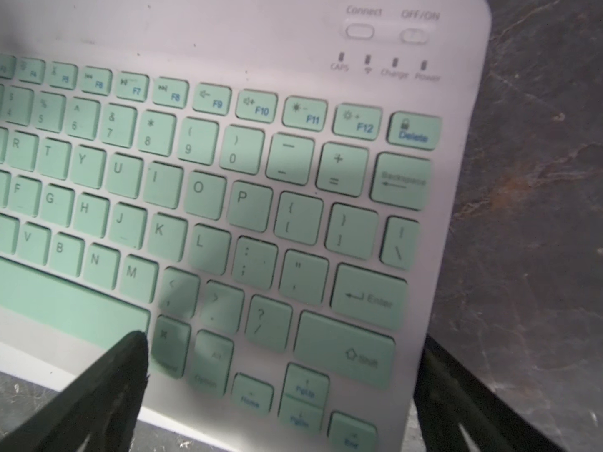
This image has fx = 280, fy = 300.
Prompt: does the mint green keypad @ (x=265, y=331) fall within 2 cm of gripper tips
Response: Yes

